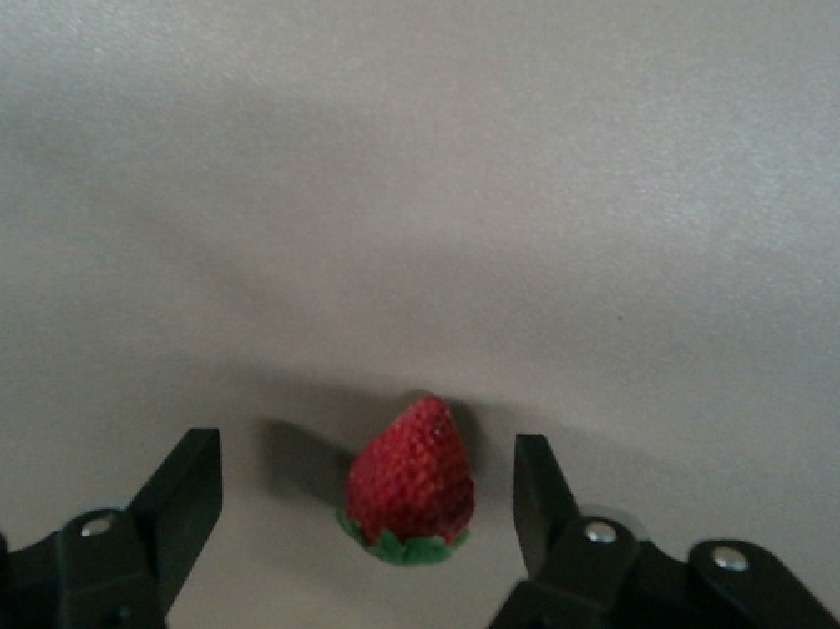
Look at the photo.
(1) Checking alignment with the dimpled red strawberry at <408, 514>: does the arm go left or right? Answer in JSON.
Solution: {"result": "right"}
